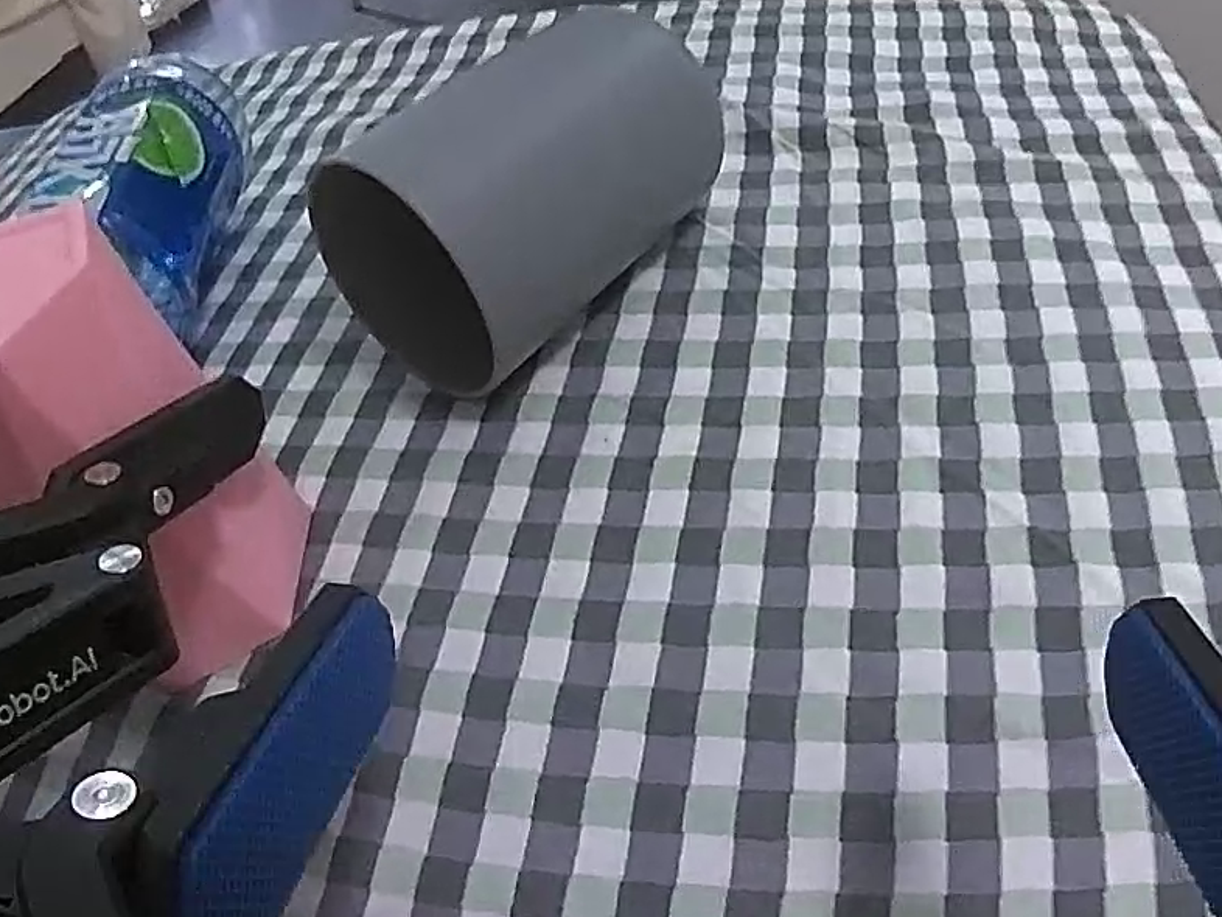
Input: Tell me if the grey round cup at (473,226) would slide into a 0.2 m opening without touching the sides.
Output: Yes.
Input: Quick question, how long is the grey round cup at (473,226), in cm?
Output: That's around 11.6 cm.
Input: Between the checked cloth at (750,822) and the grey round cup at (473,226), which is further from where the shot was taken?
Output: The grey round cup, I'd say.
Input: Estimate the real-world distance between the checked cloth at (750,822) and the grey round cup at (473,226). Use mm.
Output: I get 135 mm.
